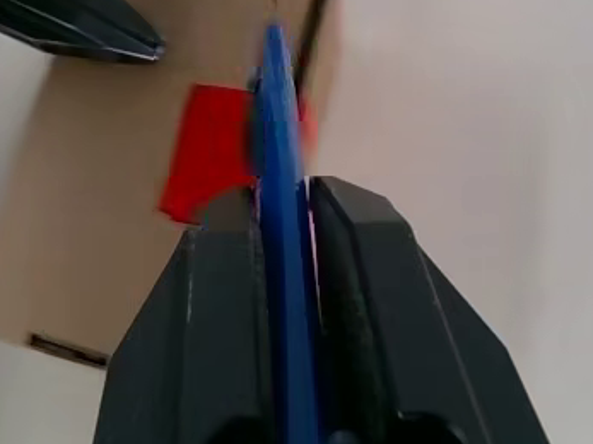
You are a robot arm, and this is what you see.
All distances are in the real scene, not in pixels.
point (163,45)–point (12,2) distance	48 mm
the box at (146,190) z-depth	204 mm
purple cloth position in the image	No purple cloth in this image
